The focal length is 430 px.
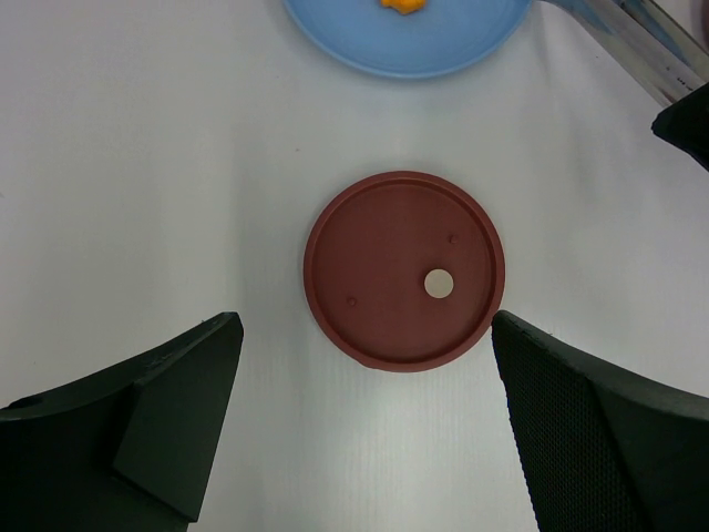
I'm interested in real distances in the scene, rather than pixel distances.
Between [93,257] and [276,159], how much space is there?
154 mm

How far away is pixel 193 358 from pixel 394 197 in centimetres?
23.4

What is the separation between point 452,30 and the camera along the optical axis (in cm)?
33.0

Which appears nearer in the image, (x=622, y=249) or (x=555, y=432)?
(x=555, y=432)

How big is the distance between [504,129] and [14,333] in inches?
15.58

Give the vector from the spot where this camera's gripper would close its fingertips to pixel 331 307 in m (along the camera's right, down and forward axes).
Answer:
(-0.022, 0.011, 0.167)

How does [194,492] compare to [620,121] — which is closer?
[194,492]

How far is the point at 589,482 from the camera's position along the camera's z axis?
8.3cm

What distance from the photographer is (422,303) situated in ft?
1.038

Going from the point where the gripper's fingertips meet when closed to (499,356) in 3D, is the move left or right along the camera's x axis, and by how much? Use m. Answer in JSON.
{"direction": "right", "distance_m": 0.045}

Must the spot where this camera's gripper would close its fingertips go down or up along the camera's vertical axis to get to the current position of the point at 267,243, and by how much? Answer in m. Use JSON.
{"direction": "up", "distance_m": 0.037}

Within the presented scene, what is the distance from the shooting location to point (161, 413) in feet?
0.310

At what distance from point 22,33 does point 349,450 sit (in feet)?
1.318

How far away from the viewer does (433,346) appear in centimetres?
31.3

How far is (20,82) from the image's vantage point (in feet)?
1.075

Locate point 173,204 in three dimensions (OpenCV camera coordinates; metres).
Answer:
(-0.140, -0.047, 0.323)

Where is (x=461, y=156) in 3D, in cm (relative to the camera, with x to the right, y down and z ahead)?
(7.7, -8.3, 32.9)

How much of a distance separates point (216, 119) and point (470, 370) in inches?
10.56

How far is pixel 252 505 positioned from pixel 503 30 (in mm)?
396

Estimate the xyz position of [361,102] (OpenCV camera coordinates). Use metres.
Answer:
(0.001, -0.126, 0.331)

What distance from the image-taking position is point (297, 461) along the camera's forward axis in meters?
0.311

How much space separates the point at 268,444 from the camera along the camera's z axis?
31.1 cm

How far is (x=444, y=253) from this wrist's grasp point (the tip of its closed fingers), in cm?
18.3

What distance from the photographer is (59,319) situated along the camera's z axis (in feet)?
1.034
